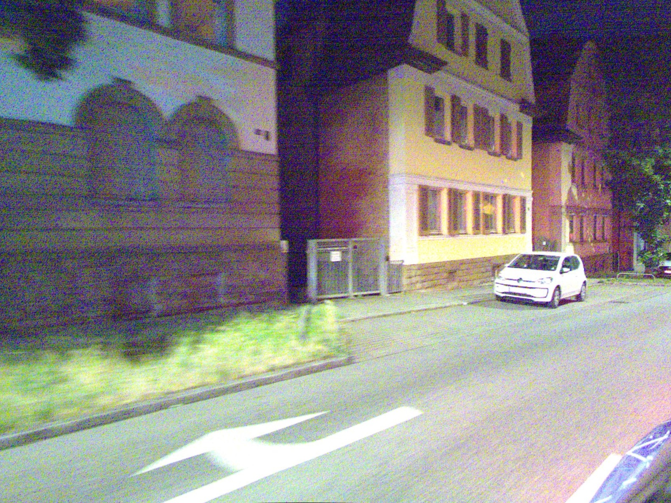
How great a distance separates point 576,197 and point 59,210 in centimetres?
2399

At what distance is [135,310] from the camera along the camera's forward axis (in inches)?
287

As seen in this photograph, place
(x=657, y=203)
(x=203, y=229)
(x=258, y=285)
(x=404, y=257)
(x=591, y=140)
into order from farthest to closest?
(x=591, y=140)
(x=657, y=203)
(x=404, y=257)
(x=258, y=285)
(x=203, y=229)

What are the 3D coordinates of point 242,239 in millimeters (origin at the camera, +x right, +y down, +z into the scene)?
(-1993, -233, 8746)

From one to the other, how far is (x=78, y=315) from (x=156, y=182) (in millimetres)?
2575

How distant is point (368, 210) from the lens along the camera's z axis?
1387 cm

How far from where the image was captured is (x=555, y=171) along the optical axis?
22.2 metres

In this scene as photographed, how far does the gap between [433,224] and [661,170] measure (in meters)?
18.7

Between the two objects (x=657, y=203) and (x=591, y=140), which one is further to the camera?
(x=591, y=140)

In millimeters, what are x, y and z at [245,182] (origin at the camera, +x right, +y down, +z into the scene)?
(-1917, -1419, 8741)

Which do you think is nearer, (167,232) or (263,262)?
(167,232)

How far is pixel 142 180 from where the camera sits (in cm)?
738

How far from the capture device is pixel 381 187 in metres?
13.4

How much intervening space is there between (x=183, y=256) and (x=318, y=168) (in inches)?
337

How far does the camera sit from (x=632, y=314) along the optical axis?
10.6m

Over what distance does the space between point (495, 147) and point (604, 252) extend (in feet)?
47.5

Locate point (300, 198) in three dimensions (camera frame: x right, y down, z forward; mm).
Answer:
(-1418, -2022, 16288)

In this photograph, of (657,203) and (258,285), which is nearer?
(258,285)

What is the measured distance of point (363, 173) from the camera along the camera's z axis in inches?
549

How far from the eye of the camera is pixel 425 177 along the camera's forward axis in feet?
43.9

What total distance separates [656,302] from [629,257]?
928 inches

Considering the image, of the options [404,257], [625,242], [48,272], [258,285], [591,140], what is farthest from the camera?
[625,242]

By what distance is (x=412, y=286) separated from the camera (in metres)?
12.9
